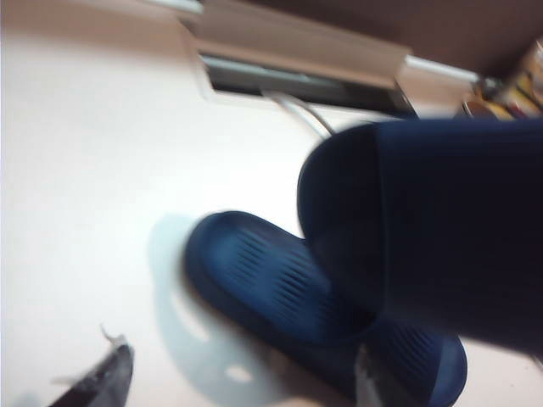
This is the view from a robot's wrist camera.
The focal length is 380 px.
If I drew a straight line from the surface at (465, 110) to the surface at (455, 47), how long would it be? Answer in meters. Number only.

0.28

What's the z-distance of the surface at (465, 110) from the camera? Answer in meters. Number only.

0.51

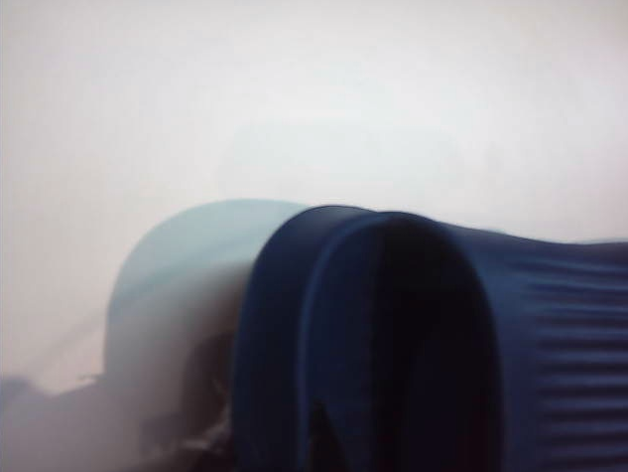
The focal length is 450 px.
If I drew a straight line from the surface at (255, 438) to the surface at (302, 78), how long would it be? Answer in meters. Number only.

0.12

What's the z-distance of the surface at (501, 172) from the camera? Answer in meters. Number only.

0.20

